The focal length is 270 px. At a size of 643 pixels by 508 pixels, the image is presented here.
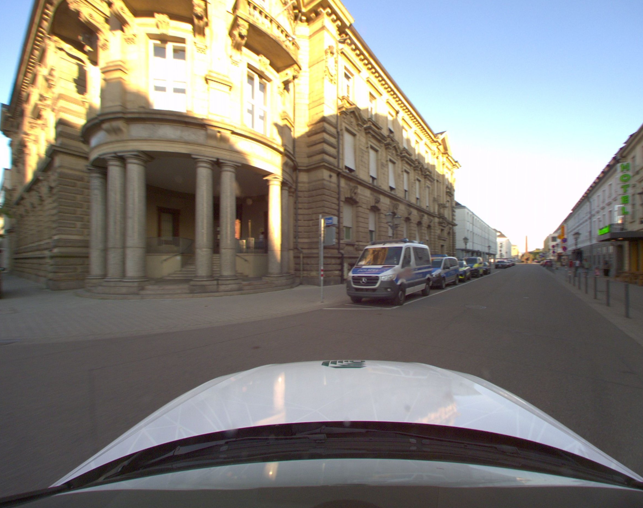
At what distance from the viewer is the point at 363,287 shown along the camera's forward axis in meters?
9.03

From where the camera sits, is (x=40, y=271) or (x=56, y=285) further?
(x=40, y=271)

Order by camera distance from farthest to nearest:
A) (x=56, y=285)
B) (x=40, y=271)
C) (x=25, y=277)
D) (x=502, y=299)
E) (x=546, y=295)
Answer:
(x=25, y=277) → (x=40, y=271) → (x=56, y=285) → (x=546, y=295) → (x=502, y=299)

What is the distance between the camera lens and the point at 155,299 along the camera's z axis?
10.9 m

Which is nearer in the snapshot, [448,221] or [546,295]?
[546,295]

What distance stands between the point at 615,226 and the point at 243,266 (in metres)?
33.8

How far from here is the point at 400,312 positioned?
7.88 m

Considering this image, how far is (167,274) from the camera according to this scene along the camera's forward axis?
1652cm

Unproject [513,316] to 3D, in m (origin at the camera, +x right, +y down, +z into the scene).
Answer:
(5.29, 1.68, 6.90)

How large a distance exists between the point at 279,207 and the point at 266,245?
12.8 ft

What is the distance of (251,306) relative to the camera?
939 cm

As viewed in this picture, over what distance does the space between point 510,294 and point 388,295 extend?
23.6 ft

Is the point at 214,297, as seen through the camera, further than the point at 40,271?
No

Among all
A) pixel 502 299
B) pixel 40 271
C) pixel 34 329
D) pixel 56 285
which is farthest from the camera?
pixel 40 271

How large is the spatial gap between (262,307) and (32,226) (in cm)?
2587

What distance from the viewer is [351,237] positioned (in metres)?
19.9

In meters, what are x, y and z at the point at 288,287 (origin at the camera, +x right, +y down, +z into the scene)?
(-1.70, 1.76, 14.29)

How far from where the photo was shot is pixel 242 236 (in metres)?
21.1

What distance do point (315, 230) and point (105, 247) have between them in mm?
10677

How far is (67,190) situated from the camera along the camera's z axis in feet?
50.3

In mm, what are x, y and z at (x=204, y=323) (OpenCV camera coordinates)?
(-3062, 1812, 7243)

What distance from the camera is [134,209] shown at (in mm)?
11639

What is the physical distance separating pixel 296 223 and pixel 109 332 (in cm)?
1164
